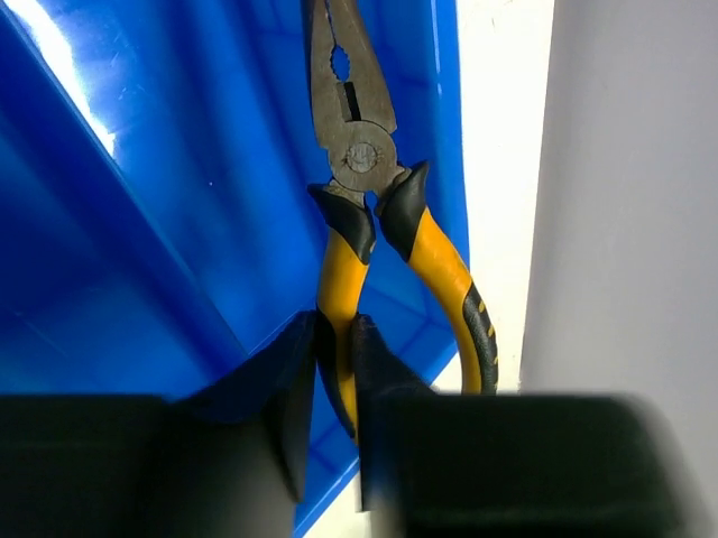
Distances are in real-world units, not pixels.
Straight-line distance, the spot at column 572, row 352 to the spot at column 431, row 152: 54.9 cm.
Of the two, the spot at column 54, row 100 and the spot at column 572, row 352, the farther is the spot at column 572, row 352.
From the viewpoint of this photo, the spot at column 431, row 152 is 14.6 cm away.
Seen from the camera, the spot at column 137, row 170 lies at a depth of 15.3 cm.
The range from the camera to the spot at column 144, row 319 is 17.7 cm.
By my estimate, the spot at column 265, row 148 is 18.7 cm from the camera.
